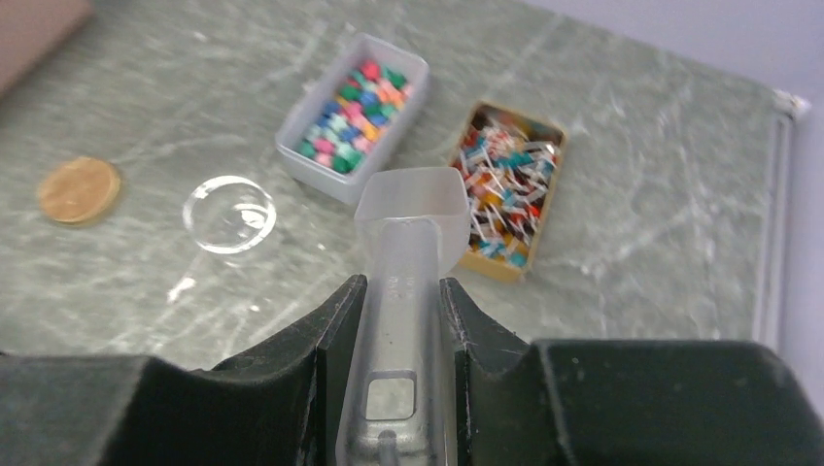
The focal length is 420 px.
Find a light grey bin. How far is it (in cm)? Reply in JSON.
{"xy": [367, 48], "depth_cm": 53.6}
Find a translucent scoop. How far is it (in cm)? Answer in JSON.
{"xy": [395, 432], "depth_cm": 10.0}
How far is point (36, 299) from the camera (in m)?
0.432
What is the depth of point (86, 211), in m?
0.461
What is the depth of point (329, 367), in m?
0.081
